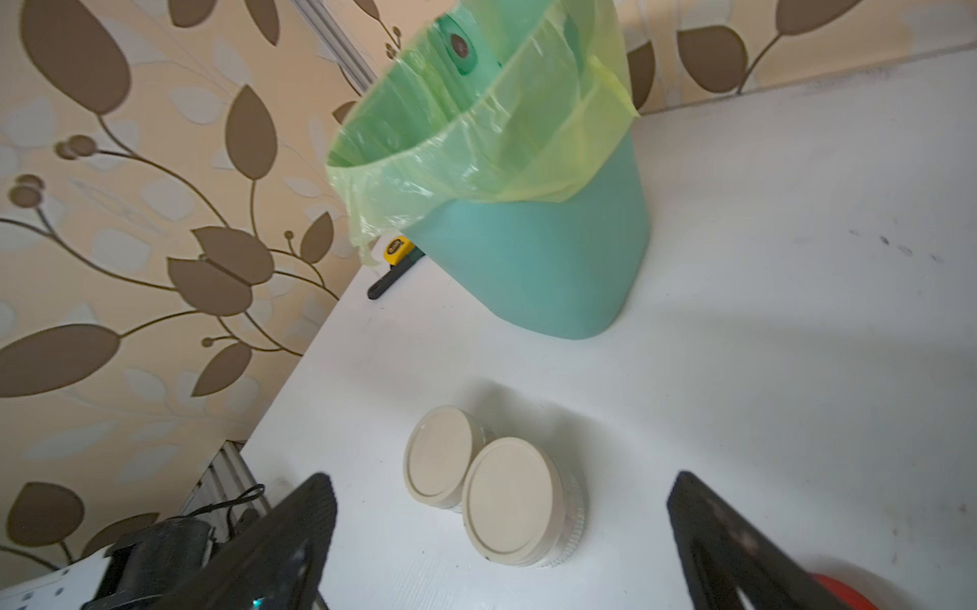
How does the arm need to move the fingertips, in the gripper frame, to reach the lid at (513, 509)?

1.1 centimetres right, 16.0 centimetres down, 10.2 centimetres forward.

